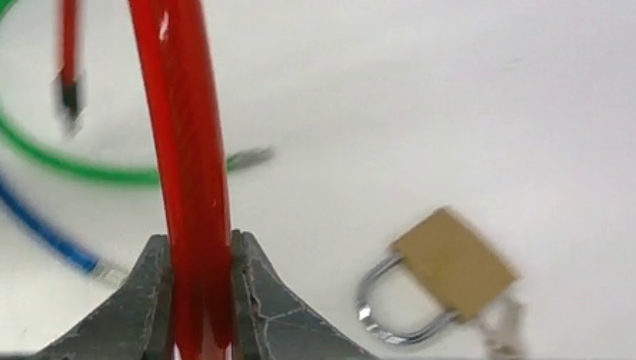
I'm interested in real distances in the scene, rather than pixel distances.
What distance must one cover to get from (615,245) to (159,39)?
43.7cm

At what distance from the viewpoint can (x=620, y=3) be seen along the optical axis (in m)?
0.62

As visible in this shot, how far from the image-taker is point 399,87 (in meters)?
0.53

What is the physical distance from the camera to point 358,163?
0.48 m

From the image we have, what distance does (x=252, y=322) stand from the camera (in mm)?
91

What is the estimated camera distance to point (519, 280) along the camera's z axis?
44.1 centimetres

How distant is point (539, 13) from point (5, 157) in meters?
0.48

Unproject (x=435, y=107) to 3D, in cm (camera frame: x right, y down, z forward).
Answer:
(9.2, -5.8, 52.1)

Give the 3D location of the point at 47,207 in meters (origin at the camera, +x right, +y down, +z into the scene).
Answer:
(-0.199, 0.021, 0.431)

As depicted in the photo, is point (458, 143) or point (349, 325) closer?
point (349, 325)

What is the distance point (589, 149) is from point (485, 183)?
91 millimetres

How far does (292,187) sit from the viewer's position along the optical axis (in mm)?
464

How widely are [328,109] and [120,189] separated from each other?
7.03 inches

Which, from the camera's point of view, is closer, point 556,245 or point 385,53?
point 556,245

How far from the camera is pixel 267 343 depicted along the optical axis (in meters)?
0.08

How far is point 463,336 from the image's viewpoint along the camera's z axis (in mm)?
413

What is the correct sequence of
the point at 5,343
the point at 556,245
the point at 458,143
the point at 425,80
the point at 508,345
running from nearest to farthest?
the point at 5,343, the point at 508,345, the point at 556,245, the point at 458,143, the point at 425,80

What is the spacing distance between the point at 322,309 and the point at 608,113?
0.29m

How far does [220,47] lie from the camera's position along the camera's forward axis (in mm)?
537

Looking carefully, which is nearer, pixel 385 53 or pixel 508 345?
pixel 508 345

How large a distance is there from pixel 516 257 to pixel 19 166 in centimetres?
36.9

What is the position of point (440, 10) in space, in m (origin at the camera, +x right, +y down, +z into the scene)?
(0.109, -0.155, 0.588)

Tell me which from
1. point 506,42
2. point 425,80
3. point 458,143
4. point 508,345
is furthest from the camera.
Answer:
point 506,42
